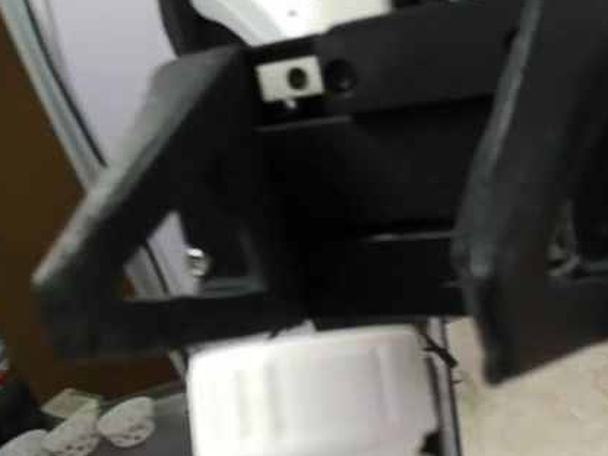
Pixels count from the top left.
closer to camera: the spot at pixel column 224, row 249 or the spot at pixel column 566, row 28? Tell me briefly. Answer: The spot at pixel column 566, row 28 is the nearer one.
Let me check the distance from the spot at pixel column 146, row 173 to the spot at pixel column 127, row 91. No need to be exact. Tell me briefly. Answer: Estimated: 69 cm.
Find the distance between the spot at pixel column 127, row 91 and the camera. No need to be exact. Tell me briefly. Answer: The spot at pixel column 127, row 91 sits about 78 cm away.
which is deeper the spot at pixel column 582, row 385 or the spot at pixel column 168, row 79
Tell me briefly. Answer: The spot at pixel column 582, row 385.
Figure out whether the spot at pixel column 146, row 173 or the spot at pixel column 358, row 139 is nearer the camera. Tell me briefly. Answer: Should be the spot at pixel column 146, row 173.
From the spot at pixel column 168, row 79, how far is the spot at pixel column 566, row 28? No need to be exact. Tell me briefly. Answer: The distance is about 8 cm.
